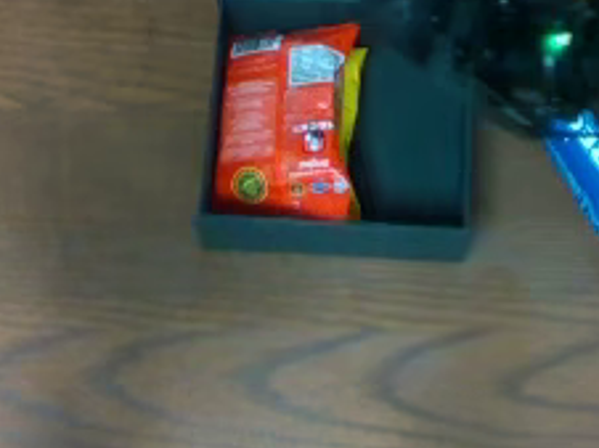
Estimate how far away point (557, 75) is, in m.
0.67
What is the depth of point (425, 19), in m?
0.67
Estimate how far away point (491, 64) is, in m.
0.68
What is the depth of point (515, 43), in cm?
68.3
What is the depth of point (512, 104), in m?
0.70
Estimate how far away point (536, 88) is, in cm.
68.2
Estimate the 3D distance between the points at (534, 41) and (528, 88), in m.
0.03
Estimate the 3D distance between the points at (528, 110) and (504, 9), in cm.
6.8
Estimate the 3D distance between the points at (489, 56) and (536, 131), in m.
0.08
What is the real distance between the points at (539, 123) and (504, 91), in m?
0.04
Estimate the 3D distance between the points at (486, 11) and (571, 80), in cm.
6.1
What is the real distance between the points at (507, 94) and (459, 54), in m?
0.04
